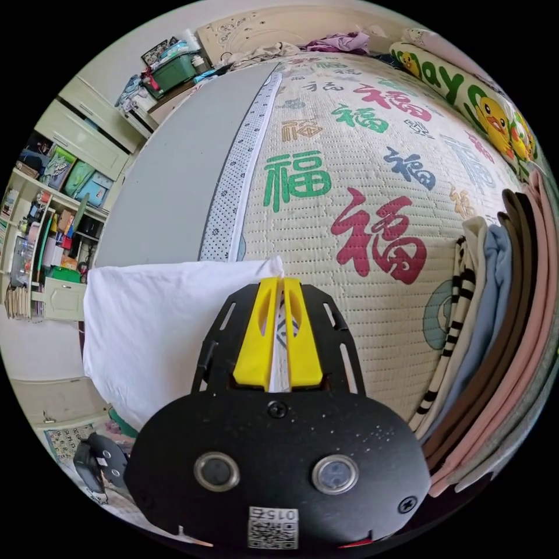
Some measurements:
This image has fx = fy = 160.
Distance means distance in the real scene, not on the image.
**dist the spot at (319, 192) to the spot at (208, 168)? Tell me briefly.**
Straight line: 244 mm.

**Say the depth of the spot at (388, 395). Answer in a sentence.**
That's 178 mm.

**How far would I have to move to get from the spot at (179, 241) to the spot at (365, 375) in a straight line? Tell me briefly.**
About 374 mm, straight-line.

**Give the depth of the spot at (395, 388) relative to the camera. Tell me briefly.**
Looks like 177 mm.

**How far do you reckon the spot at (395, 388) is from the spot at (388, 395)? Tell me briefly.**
Approximately 13 mm.

